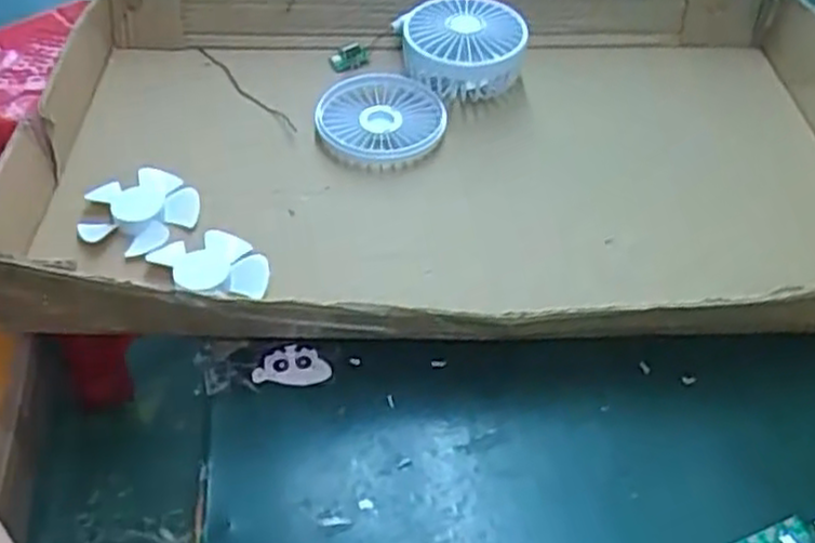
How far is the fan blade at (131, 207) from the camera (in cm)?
50.9
